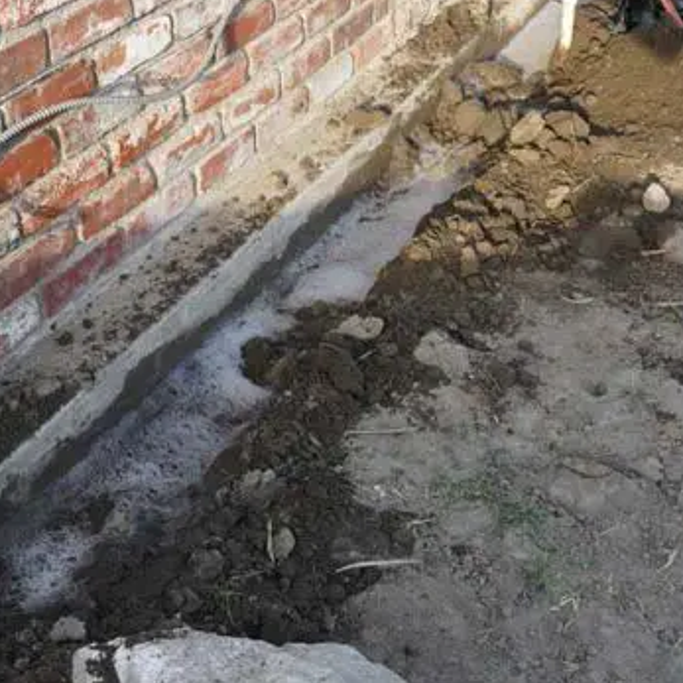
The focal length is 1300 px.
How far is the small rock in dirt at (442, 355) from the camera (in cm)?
291.6
